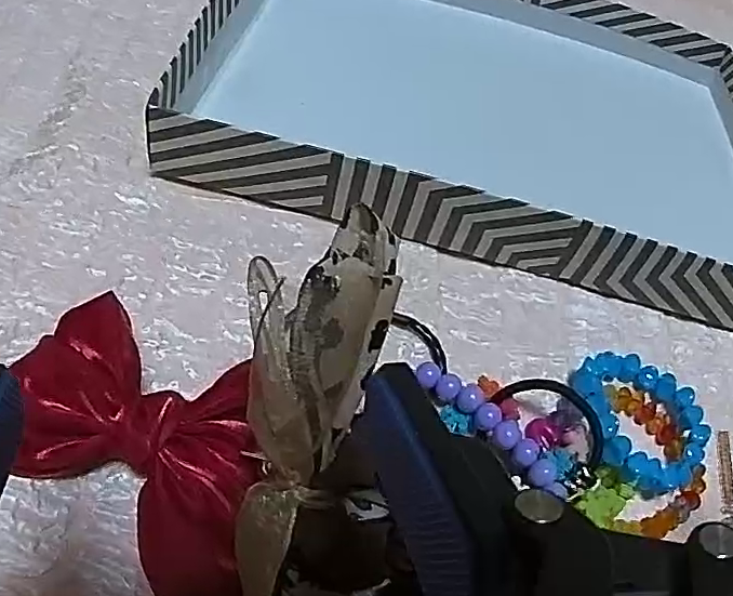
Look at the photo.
### Depth estimate for the surface at (519, 235), please. Measure in cm. Answer in a sentence.
The surface at (519, 235) lies at roughly 26.3cm from the camera.

### Depth estimate for the surface at (689, 212), please. Measure in cm. Answer in a sentence.
The surface at (689, 212) lies at roughly 33.2cm from the camera.

### Depth estimate for the surface at (360, 194), please. Measure in cm. Answer in a sentence.
The surface at (360, 194) lies at roughly 26.2cm from the camera.

### Depth estimate for the surface at (89, 574), please. Measure in cm. Answer in a sentence.
The surface at (89, 574) lies at roughly 17.3cm from the camera.

### Depth estimate for the surface at (102, 497), please. Measure in cm. Answer in a sentence.
The surface at (102, 497) lies at roughly 18.9cm from the camera.

### Depth estimate for the surface at (545, 247), please. Measure in cm. Answer in a sentence.
The surface at (545, 247) lies at roughly 26.5cm from the camera.

### how far is the surface at (519, 235) from the surface at (360, 194) in real life
Measure in cm. Answer in a sentence.
The segment joining the surface at (360, 194) and the surface at (519, 235) has a length of 6.6cm.

### I'd like the distance from the camera to the surface at (192, 329). Measure in cm. Answer in a sentence.
From the lens, the surface at (192, 329) is about 23.4cm away.

